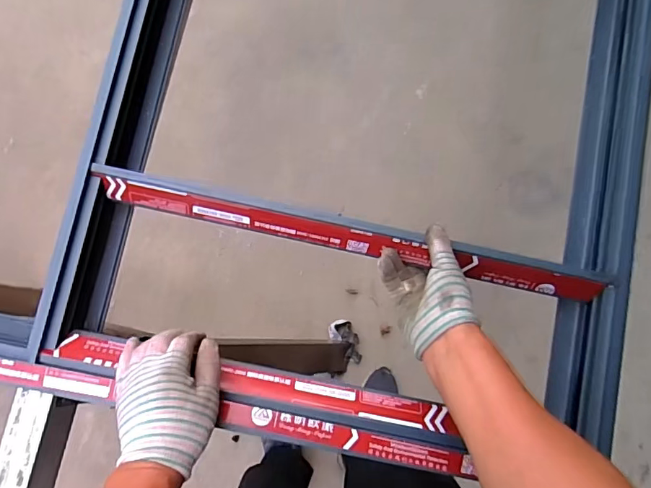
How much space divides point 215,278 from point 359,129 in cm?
60.7

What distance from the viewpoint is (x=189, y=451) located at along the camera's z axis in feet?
1.413

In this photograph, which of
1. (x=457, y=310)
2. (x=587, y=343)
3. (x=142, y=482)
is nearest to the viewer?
(x=142, y=482)

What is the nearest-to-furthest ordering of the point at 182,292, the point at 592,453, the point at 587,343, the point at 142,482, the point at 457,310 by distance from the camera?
the point at 592,453, the point at 142,482, the point at 457,310, the point at 587,343, the point at 182,292

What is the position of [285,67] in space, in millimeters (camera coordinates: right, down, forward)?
(-119, -524, 1375)

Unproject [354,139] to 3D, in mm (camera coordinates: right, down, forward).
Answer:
(85, -311, 1380)

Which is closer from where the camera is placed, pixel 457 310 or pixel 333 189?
pixel 457 310

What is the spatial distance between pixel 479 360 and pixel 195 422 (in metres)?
0.272

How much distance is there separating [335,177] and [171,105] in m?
0.528

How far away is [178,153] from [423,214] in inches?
29.80

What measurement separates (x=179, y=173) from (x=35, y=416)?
0.906 meters

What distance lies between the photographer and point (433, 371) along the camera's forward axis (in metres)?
0.447

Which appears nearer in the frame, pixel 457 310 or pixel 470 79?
pixel 457 310

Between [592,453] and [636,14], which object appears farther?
[636,14]

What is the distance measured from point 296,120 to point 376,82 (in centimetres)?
25.5

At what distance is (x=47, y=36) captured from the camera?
53.42 inches

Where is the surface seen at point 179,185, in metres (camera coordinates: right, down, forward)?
(-0.169, -0.067, 0.536)

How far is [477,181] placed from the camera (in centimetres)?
138.8

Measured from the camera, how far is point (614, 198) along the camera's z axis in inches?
21.61

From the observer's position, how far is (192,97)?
1368mm

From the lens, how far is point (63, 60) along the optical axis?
135.9 cm

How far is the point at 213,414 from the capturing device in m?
0.458

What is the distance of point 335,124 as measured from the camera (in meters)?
1.374
